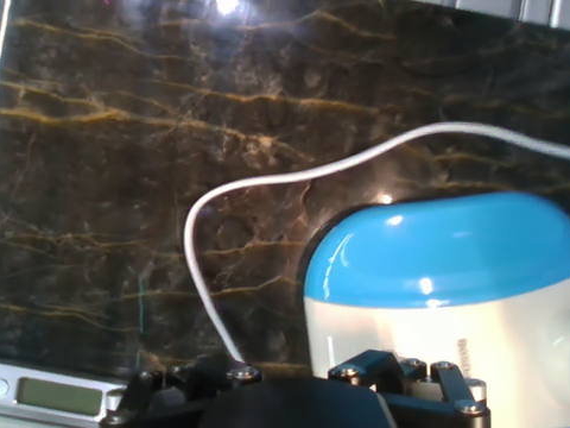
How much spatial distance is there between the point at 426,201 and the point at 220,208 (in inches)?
4.39

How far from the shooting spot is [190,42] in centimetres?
28.6

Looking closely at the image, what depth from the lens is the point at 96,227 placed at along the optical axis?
28.7 cm

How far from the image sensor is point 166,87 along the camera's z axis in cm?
28.6

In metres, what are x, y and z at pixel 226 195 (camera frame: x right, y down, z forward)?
(-0.032, -0.010, 0.291)

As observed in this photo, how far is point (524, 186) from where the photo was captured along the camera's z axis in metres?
0.301

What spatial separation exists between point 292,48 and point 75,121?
121 mm

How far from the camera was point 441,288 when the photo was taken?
269 millimetres

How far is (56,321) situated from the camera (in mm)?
288

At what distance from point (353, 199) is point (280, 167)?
0.044 meters

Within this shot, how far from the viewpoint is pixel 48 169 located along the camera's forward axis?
28.4 centimetres

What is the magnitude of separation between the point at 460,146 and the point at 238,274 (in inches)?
5.60

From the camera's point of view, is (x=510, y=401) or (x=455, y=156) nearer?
(x=510, y=401)

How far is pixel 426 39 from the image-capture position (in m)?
0.294

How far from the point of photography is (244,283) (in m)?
0.293

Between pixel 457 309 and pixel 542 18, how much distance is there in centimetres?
17.2

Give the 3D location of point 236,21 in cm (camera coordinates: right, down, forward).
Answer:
(-2.6, -10.2, 28.7)

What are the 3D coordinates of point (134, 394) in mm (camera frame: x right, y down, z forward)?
(-40, 48, 145)

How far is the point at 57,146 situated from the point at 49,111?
0.061ft
